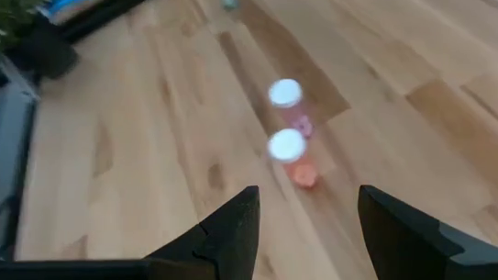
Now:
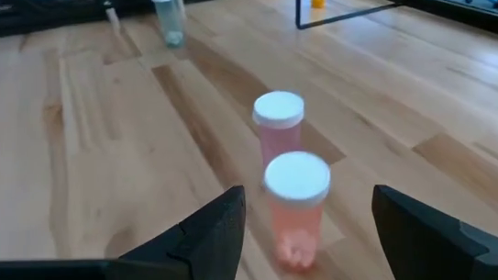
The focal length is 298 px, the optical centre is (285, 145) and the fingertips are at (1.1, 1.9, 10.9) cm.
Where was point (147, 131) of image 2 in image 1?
[220, 96]
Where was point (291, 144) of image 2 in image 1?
[296, 114]
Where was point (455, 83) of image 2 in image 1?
[473, 13]
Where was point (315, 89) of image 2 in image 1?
[338, 41]
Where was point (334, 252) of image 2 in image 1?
[327, 177]
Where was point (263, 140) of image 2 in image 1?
[278, 114]
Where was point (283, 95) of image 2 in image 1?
[288, 83]
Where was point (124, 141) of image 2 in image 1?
[207, 105]
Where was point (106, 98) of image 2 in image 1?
[192, 70]
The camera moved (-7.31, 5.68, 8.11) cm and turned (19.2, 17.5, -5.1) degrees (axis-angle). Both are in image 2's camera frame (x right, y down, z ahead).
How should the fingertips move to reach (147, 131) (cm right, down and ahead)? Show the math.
In image 1: (220, 96)
Lens distortion: small
Without the rotation = (220, 96) rotated by (-19.2, -17.5, 5.1) degrees = (115, 187)
Shift in y = 187 − 131 = 56 px
Pixels from centre = 187 − 145 = 42 px
Depth = (focal length × move down − pixels from centre × move ahead) ÷ shift = (298 × 5.68 − 42 × 8.11) ÷ 56 = (1692.64 − 340.62) ÷ 56 = 1352.02 ÷ 56 = 24.1 cm
Right of the camera = (x − centre x) × depth ÷ focal length = (147 − 285) × 24.1 ÷ 298 = -11.2 cm
Down from the camera = (y − centre y) × depth ÷ focal length = (131 − 145) × 24.1 ÷ 298 = -1.1 cm
From the fingertips = (right, down, depth) − fingertips = (-11.2, -1.1, 24.1) − (1.1, 1.9, 10.9) = (-12.3, -3.0, 13.2) cm
Would the fingertips close on that exact spot? no
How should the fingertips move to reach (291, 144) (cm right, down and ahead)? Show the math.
In image 1: (296, 114)
Lens distortion: small
Without the rotation = (296, 114) rotated by (-19.2, -17.5, 5.1) degrees = (200, 214)
Shift in x = 200 − 291 = -91 px
Pixels from centre = 200 − 285 = -85 px
Depth = (focal length × move right − pixels from centre × move ahead) ÷ shift = (298 × (-7.31) − (-85) × 8.11) ÷ (-91) = (-2178.38 − (-689.35)) ÷ (-91) = -1489.03 ÷ (-91) = 16.4 cm
Right of the camera = (x − centre x) × depth ÷ focal length = (291 − 285) × 16.4 ÷ 298 = 0.3 cm
Down from the camera = (y − centre y) × depth ÷ focal length = (144 − 145) × 16.4 ÷ 298 = -0.1 cm
From the fingertips = (right, down, depth) − fingertips = (0.3, -0.1, 16.4) − (1.1, 1.9, 10.9) = (-0.8, -2.0, 5.5) cm
Would the fingertips close on that exact spot? no
